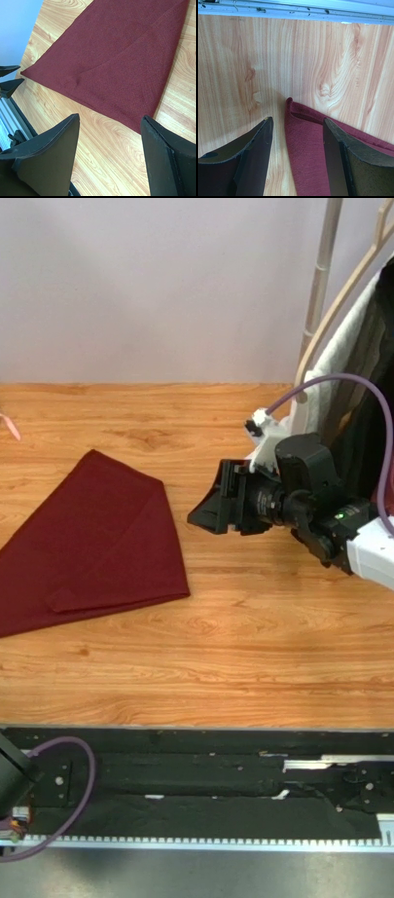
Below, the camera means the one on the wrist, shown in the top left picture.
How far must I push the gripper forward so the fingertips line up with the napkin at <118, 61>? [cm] roughly 20.2 centimeters
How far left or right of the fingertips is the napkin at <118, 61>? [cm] 1.7 centimeters right
